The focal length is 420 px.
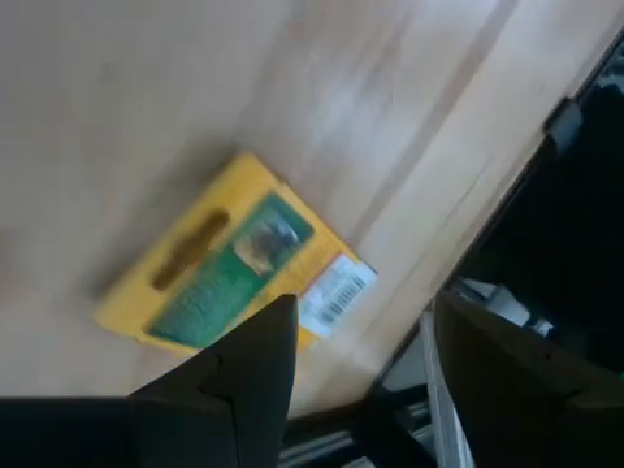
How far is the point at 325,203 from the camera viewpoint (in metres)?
0.180

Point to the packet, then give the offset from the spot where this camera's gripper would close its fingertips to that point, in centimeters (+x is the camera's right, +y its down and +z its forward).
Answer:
(233, 272), offset (-4.3, -0.6, 4.2)

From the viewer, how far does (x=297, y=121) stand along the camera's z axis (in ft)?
0.479

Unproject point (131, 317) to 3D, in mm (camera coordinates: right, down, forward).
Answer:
(-56, 26, 134)

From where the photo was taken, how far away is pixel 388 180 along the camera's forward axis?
199 mm

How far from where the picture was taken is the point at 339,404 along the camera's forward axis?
1.026 feet

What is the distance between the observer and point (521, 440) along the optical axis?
0.066m

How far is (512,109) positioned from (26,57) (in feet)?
0.770

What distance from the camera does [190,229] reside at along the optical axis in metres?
0.131

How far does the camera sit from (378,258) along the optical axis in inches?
9.21

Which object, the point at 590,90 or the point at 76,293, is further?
the point at 590,90

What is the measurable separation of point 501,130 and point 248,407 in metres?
0.235

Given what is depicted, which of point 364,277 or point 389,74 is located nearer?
point 389,74

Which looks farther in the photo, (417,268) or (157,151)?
(417,268)

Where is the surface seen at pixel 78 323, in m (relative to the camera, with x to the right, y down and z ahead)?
(-0.073, 0.028, 0.134)

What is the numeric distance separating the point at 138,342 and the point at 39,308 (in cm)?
3.8

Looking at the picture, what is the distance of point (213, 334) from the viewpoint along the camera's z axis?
162 millimetres

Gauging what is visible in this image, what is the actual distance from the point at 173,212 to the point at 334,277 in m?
0.088
